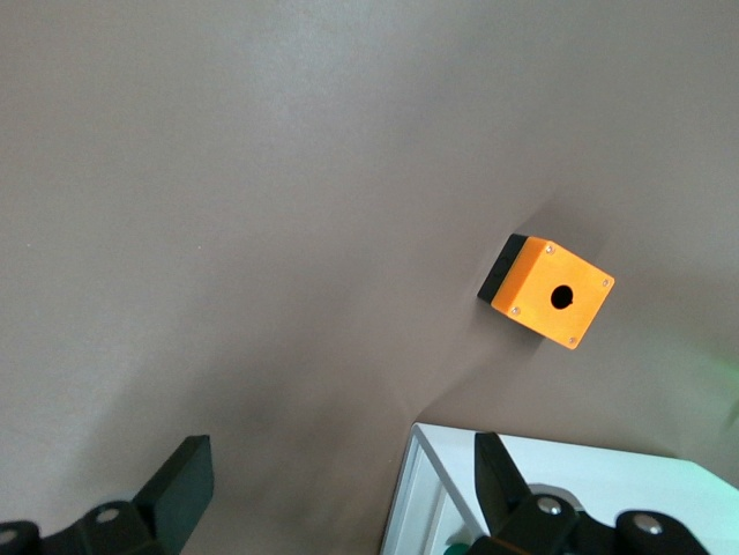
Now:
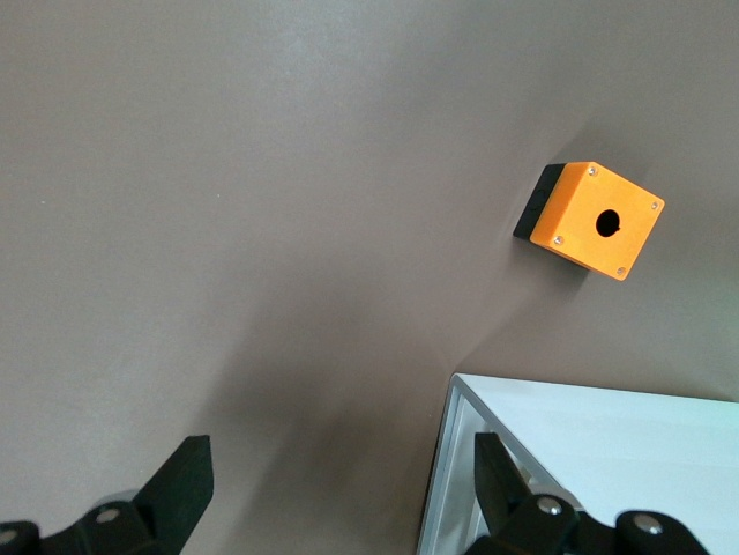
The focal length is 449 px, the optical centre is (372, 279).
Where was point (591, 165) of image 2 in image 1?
[549, 244]
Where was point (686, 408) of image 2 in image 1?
[628, 466]
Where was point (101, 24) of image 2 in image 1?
[100, 83]
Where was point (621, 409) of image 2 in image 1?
[567, 466]
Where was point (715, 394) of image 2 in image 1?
[658, 451]
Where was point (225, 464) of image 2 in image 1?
hidden
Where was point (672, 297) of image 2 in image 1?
[622, 360]
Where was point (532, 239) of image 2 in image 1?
[493, 305]
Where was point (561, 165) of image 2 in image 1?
[524, 238]
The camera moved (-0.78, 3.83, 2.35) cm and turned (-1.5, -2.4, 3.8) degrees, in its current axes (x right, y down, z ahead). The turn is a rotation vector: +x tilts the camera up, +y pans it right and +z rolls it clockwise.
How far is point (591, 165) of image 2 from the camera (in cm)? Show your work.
In image 1: (549, 244)
Lens distortion: small
Without the rotation = (549, 244) rotated by (1.5, 2.4, -3.8) degrees = (568, 219)
Shift in y = 219 − 165 = 54 px
Pixels from centre = 219 − 279 = -60 px
Depth = (focal length × move down − pixels from centre × move ahead) / shift = (449 × 3.83 − (-60) × 2.35) / 54 = (1719.67 − (-141)) / 54 = 1860.67 / 54 = 34.5 cm
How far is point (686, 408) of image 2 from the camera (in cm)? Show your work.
In image 1: (628, 466)
Lens distortion: small
Without the rotation = (628, 466) rotated by (1.5, 2.4, -3.8) degrees = (663, 439)
Shift in y = 439 − 408 = 31 px
Pixels from centre = 439 − 279 = 160 px
Depth = (focal length × move down − pixels from centre × move ahead) / shift = (449 × 3.83 − 160 × 2.35) / 31 = (1719.67 − 376) / 31 = 1343.67 / 31 = 43.3 cm
